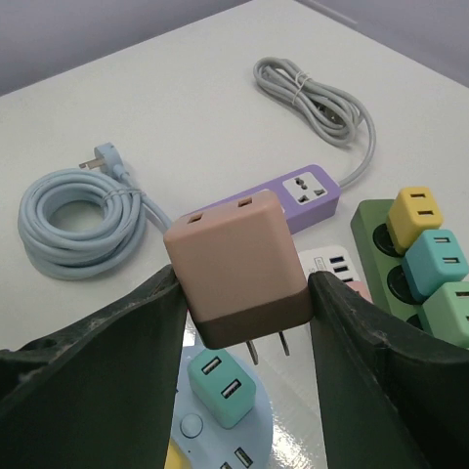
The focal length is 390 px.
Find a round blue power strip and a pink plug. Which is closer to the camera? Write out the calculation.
Round blue power strip: at (200, 430), depth ≈ 24.6 cm
Pink plug: at (238, 262), depth ≈ 12.3 cm
Depths: 12.3 < 24.6
Closer to the camera: pink plug
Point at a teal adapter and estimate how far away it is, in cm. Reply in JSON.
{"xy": [223, 388], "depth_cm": 22.0}
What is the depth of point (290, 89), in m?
0.474
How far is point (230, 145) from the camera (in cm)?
44.8
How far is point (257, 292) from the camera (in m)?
0.125
